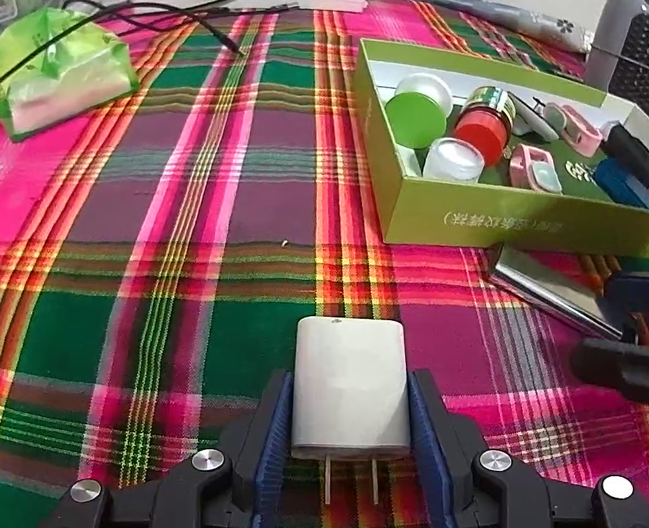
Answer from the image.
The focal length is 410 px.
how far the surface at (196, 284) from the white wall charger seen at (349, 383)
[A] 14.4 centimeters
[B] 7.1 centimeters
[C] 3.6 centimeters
B
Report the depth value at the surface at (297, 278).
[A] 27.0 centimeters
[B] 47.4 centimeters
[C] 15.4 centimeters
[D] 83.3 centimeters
C
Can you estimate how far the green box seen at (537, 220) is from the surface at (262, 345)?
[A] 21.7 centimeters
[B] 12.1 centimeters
B
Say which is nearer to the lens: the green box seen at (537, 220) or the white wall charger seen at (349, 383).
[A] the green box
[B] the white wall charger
B
